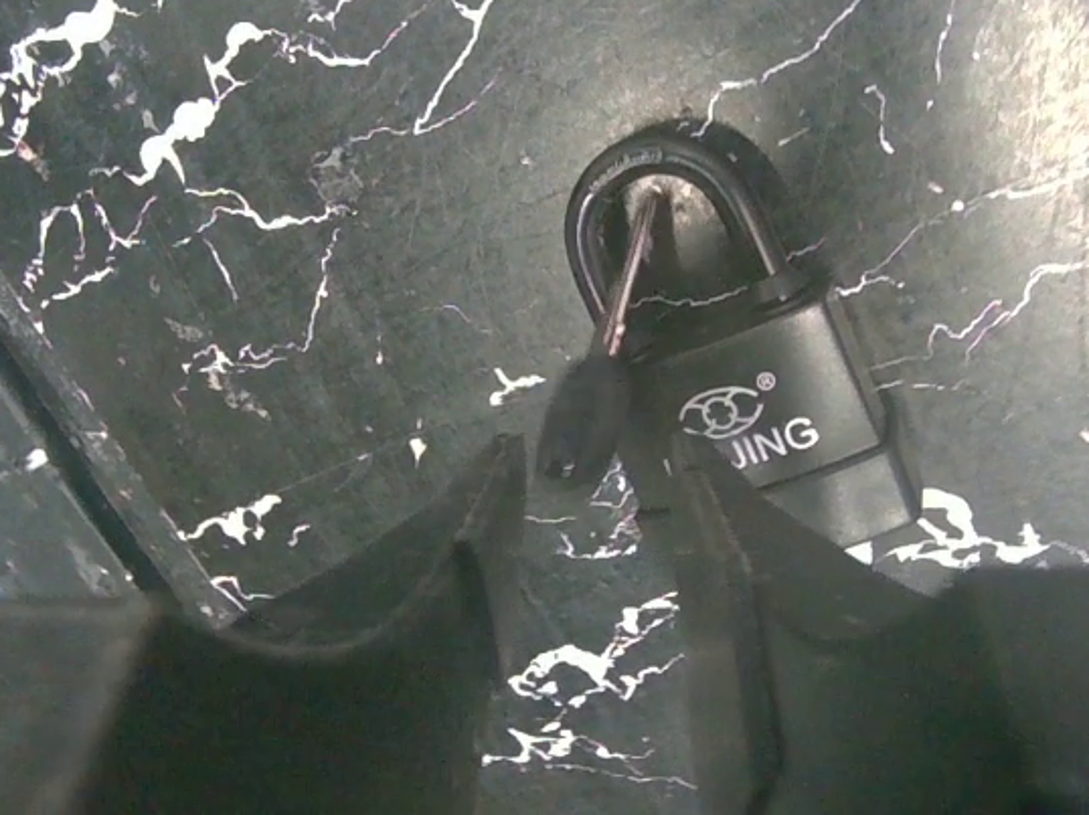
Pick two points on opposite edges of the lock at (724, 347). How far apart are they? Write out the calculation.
True size ≈ 4.2 cm
Opposite edges: (634, 382), (840, 303)
Size in pixels = √((840 − 634)² + (382 − 303)²) = 221 px
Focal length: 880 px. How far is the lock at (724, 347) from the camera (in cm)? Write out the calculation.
Depth = focal length × true size ÷ size in pixels = 880 × 4.2 ÷ 221 = 16.7 cm
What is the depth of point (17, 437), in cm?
27.8
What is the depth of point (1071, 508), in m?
0.18
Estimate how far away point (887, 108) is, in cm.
16.5
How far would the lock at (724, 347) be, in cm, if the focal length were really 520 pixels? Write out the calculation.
Depth = focal length × true size ÷ size in pixels = 520 × 4.2 ÷ 221 = 9.9 cm
